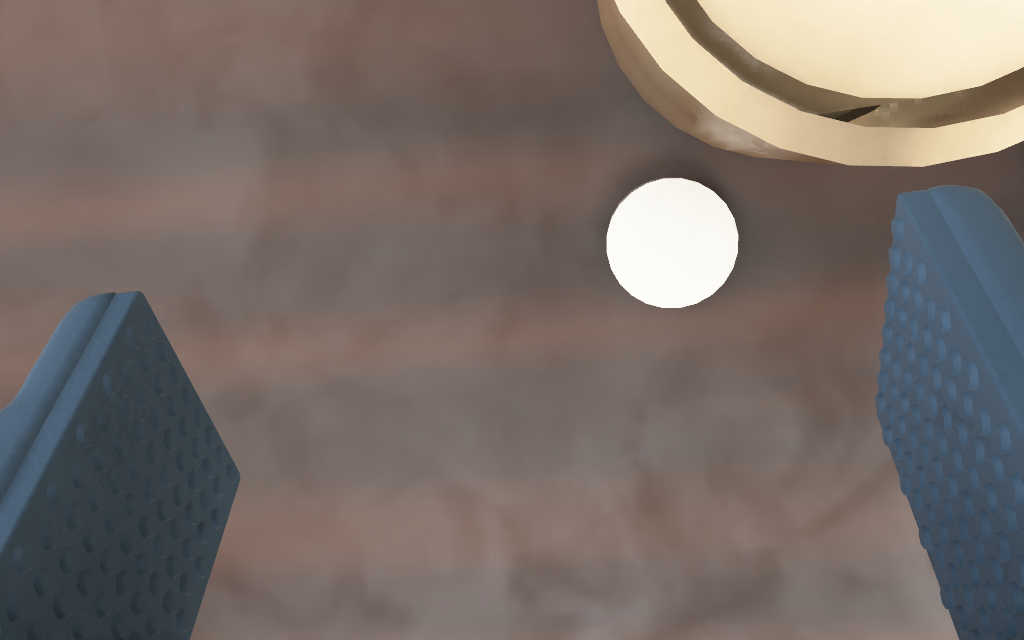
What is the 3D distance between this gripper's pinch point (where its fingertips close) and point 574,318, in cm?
10.4

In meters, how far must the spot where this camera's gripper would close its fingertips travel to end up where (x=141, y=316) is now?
0.051

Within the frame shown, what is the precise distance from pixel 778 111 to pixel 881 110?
0.092 metres

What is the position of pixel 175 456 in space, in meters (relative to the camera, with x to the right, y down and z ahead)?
(-0.045, 0.018, 0.129)

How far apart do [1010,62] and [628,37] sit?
52 mm

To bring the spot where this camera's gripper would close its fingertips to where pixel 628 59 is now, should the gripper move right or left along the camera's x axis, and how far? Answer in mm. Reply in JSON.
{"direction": "right", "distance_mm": 20}

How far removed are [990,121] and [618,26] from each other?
55 mm

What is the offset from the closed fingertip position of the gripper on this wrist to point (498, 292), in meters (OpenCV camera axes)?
(-0.005, -0.011, 0.104)

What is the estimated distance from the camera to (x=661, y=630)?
0.246 meters

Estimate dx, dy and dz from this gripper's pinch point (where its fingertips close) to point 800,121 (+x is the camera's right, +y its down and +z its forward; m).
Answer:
(0.036, -0.031, -0.005)

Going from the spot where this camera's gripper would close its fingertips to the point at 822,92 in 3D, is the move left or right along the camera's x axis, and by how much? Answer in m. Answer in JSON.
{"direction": "right", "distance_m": 0.042}

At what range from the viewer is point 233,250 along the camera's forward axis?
240 millimetres

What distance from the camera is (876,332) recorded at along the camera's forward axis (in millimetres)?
227

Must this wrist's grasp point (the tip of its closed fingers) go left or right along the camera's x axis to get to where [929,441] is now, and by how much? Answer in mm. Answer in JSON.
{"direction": "right", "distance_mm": 46}

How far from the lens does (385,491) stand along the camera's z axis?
24.7cm

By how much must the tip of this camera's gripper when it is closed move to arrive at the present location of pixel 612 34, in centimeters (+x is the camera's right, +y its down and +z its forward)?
(1.7, -5.8, 4.9)

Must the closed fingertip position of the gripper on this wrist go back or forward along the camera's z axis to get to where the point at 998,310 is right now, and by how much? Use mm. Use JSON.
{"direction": "back", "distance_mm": 37}

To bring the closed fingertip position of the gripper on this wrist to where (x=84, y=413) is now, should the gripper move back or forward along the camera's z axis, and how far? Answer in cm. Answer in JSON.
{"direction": "back", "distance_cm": 2.2}

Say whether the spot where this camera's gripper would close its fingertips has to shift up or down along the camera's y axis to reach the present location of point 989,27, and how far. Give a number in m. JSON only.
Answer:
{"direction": "up", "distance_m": 0.043}

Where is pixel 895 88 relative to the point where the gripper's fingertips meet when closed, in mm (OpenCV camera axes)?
(49, -35, -4)
